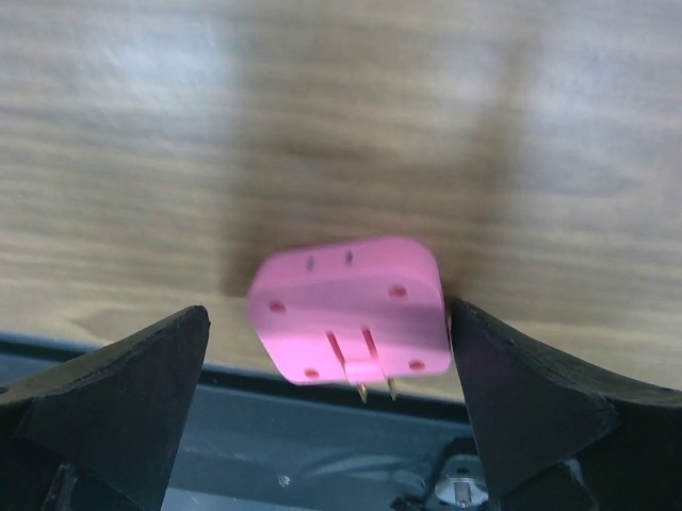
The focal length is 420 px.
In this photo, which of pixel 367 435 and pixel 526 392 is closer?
pixel 526 392

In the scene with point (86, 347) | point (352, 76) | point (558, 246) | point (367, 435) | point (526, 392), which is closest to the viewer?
point (526, 392)

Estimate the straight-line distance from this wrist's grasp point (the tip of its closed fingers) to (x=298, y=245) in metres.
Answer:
0.026

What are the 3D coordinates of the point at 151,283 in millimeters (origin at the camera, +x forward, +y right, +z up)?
(162, -74, -10)

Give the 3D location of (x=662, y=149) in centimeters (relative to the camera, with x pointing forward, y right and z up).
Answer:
(11.3, 8.7, 3.0)

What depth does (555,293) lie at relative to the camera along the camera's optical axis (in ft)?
0.484

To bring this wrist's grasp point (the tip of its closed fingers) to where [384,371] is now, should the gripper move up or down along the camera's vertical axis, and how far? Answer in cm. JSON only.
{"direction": "down", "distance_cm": 2.3}

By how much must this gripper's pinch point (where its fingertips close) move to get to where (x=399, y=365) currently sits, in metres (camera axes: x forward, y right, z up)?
(0.004, 0.026, -0.020)

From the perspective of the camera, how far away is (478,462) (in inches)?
8.77

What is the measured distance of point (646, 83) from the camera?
10.3 cm

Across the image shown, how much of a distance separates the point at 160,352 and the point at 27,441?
47 millimetres

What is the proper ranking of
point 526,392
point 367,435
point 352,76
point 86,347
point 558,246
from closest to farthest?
point 526,392 → point 352,76 → point 558,246 → point 86,347 → point 367,435

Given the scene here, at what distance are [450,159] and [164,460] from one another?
0.116m

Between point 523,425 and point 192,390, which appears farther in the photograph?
point 192,390

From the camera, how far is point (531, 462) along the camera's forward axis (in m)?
0.084

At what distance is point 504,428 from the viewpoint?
0.323 feet

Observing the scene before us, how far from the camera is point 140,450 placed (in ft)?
0.335

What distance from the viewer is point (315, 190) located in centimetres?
13.0

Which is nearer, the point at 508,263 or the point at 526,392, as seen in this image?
the point at 526,392

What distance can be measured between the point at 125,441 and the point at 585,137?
139 millimetres

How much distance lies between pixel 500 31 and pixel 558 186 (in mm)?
48

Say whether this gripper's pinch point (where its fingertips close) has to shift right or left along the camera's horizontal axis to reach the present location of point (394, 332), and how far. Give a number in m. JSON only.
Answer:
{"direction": "right", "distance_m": 0.023}

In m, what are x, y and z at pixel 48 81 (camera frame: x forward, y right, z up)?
(0.116, -0.082, 0.050)

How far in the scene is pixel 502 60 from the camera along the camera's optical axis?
0.103 m

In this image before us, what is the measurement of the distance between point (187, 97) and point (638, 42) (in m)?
0.114

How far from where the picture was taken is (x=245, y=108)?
0.116 meters

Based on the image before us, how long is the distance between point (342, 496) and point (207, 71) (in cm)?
24.8
